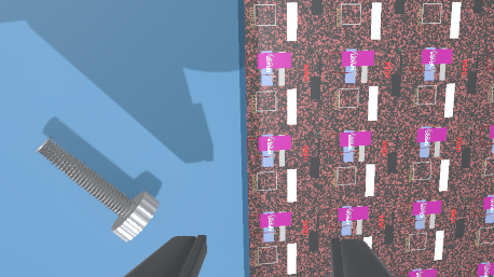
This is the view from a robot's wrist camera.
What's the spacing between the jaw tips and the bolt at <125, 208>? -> 1.8 inches
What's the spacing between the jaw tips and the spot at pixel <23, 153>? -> 3.0 inches
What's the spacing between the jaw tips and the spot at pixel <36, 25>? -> 3.4 inches
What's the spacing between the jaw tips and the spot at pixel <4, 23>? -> 3.6 inches
